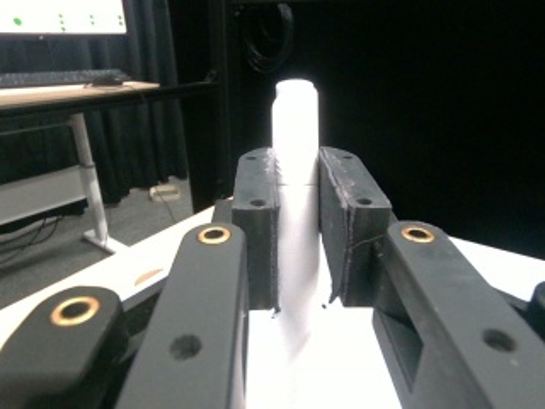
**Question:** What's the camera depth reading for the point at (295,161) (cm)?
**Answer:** The camera is 10.8 centimeters from the point at (295,161).

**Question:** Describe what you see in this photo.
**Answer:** A dark two-jawed gripper reaches over a white table, with a white cylindrical object upright between its jaws. On the left in the background is a desk with a keyboard and part of a bright screen. Dark curtains and a black backdrop fill the space behind.

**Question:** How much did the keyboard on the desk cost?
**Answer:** The photo can't show what the keyboard cost.

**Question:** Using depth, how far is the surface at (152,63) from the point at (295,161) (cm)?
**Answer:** That's roughly 219.7 centimeters.

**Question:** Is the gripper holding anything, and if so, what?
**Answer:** Yes, a white cylindrical object with a narrower top is between its jaws.

